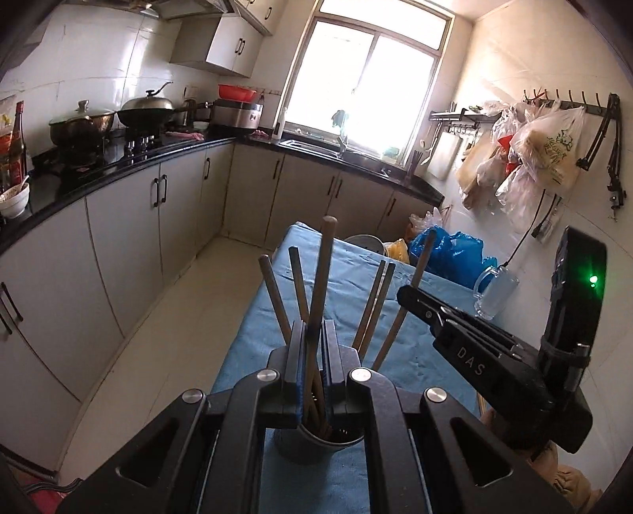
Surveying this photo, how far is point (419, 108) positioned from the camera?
1.606 metres

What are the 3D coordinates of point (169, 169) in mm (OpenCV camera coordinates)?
(-613, -401, 840)

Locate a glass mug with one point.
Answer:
[495, 293]

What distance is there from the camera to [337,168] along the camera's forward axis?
1.429 m

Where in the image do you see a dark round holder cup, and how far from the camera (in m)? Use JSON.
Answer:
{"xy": [317, 443], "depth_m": 0.157}

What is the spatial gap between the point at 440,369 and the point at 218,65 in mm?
1873

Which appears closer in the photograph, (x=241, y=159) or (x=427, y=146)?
(x=241, y=159)

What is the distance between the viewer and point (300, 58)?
150.3cm

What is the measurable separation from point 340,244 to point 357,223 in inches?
39.14

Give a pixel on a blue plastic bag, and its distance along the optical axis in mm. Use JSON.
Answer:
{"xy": [447, 253], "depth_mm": 853}

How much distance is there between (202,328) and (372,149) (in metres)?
1.858

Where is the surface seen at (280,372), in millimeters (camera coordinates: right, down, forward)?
(-13, 40, 83)

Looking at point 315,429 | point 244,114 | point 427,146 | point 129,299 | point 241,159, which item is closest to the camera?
point 315,429

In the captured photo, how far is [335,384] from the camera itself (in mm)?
75

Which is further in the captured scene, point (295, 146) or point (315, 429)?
point (295, 146)

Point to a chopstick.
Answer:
[323, 277]

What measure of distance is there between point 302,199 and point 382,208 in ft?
1.734

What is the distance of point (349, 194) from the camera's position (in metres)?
1.509

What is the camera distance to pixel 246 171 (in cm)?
149.7

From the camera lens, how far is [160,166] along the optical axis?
30.49 inches

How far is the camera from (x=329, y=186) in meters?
1.495
